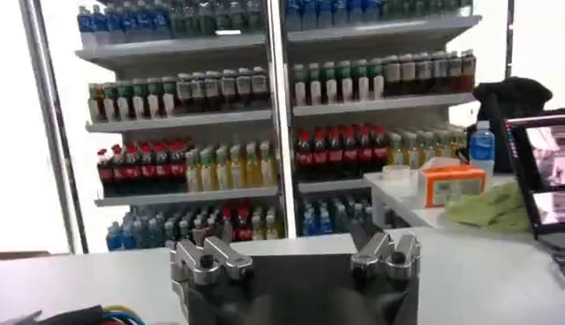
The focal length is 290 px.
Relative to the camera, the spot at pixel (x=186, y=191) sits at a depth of 55.1 inches.
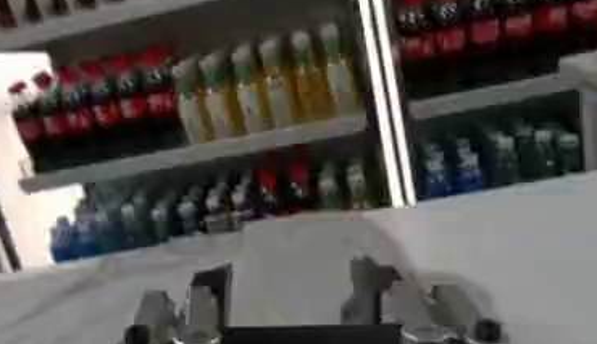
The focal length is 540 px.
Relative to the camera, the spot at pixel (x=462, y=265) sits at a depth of 14.5 inches.
